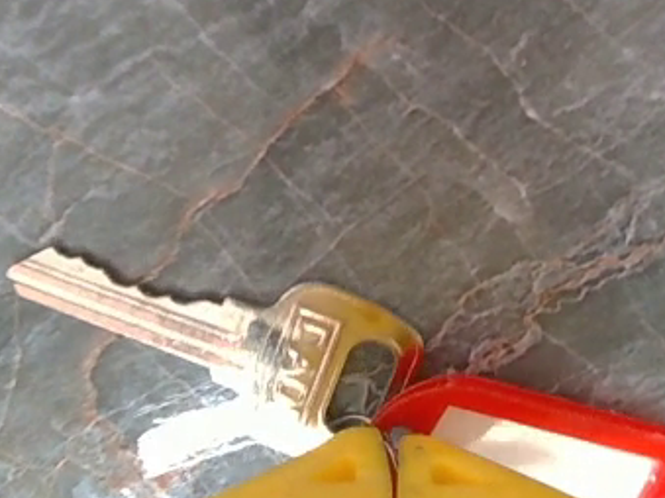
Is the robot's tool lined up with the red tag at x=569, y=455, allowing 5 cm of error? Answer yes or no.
yes
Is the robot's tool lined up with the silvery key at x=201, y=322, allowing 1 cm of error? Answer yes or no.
no
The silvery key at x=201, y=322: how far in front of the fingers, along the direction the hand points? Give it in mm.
13
